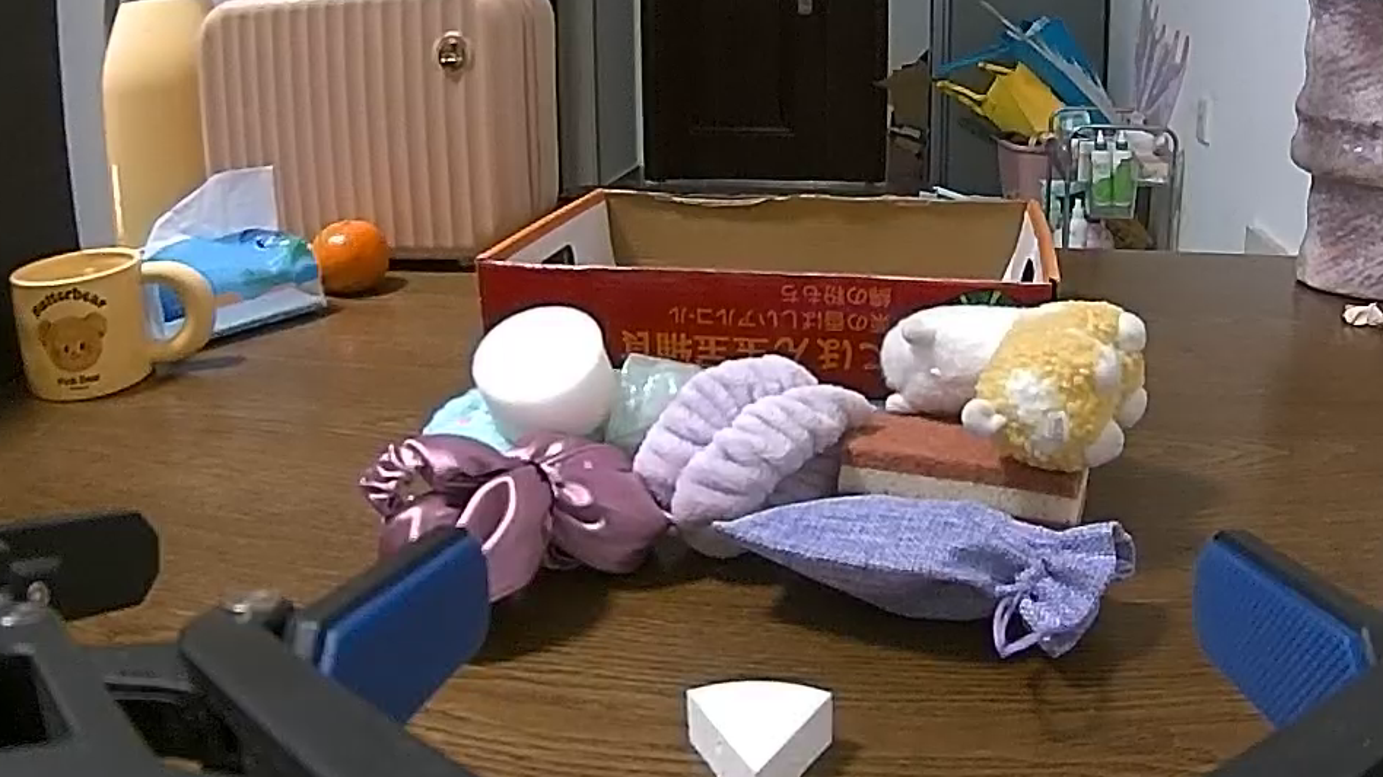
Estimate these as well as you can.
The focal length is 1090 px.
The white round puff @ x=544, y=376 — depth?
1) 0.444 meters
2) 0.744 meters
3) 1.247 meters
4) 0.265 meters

1)

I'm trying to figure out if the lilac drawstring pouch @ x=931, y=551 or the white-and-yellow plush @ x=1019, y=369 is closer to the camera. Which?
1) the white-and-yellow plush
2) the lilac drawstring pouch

2)

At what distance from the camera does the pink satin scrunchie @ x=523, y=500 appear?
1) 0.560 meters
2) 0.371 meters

2)

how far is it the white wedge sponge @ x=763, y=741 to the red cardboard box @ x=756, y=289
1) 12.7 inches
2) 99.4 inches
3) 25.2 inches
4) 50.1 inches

1)

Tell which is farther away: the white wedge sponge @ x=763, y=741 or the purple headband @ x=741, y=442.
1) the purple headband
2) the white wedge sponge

1)

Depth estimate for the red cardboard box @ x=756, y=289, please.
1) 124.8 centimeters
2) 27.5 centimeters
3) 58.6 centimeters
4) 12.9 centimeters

3)

